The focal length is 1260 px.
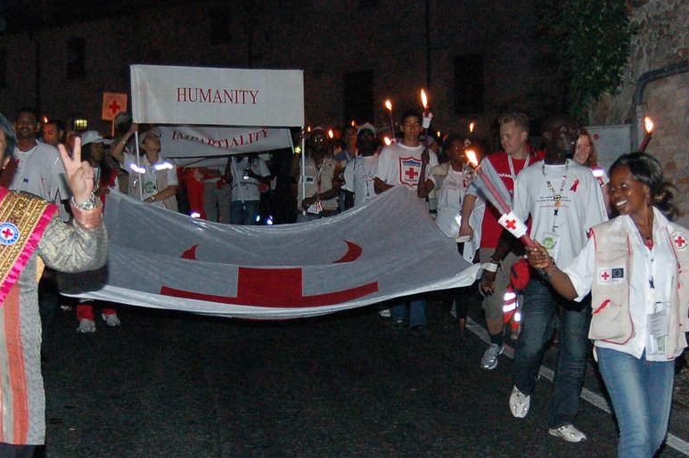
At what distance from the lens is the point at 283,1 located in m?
45.1

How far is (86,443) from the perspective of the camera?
7.54 meters

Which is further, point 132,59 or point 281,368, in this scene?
point 132,59

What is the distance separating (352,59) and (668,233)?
3795 centimetres

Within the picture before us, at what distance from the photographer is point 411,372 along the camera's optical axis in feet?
33.4

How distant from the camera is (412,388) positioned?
9.49m

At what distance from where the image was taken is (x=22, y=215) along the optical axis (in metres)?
4.76

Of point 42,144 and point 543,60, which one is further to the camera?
point 543,60

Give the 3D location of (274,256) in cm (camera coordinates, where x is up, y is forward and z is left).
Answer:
(-26, 1189, 66)

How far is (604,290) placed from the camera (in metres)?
5.70

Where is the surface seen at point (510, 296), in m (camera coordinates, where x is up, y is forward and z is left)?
(-0.49, 9.11, -1.20)

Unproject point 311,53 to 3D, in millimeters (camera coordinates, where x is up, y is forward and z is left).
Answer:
(6115, 44480, 1158)

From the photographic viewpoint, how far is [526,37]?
39225 millimetres

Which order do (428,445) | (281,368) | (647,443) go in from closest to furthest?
(647,443), (428,445), (281,368)

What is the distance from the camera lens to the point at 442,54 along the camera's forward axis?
135ft

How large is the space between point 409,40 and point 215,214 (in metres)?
24.7

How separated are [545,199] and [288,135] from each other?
32.2 ft

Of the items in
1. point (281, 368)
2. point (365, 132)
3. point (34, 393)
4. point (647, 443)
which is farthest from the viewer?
point (365, 132)

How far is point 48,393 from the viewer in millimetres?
8999

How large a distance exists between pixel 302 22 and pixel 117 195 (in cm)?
3331

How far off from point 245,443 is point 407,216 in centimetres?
488

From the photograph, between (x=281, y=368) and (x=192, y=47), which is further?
(x=192, y=47)

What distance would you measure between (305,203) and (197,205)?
1.58 m
